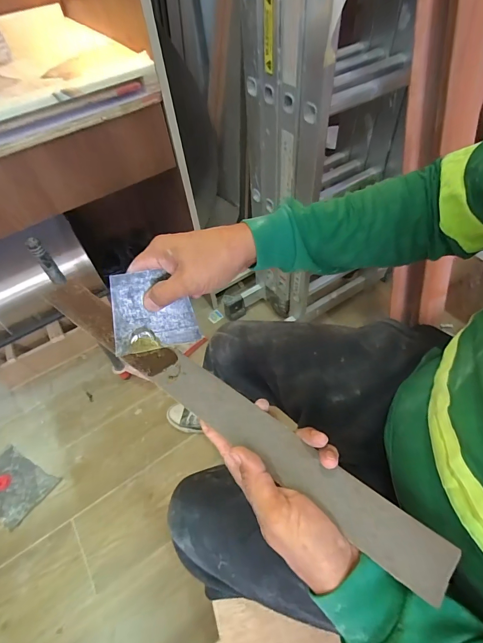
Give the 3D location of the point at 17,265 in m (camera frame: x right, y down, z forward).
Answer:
(-0.717, -0.179, 1.073)

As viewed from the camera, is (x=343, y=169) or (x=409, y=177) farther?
(x=343, y=169)

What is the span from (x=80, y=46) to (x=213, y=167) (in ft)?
1.544

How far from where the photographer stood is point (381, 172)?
94.0cm

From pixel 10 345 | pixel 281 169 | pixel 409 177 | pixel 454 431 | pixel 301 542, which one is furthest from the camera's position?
pixel 10 345

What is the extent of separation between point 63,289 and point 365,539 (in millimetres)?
479

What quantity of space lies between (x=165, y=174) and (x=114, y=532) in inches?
36.55

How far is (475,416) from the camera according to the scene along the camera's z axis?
290 millimetres

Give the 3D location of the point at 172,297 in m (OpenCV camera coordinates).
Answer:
(-0.073, -0.026, 0.357)

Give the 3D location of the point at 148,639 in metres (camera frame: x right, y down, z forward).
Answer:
(-0.205, 0.700, 0.738)

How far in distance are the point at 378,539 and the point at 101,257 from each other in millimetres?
1190

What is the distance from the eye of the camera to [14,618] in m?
0.775

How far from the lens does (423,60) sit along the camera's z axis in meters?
0.589

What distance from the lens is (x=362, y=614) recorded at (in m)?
0.256

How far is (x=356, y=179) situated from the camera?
3.047 ft

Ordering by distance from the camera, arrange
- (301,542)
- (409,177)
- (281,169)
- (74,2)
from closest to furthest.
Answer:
(301,542) < (409,177) < (281,169) < (74,2)

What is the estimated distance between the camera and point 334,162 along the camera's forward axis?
0.985 metres

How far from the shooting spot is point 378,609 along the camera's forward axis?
0.256m

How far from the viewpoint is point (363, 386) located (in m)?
0.494

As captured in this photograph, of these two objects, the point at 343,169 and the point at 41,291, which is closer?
the point at 343,169

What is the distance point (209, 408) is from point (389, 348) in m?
0.316

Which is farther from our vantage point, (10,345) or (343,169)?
(10,345)

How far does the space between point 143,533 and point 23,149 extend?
35.99 inches
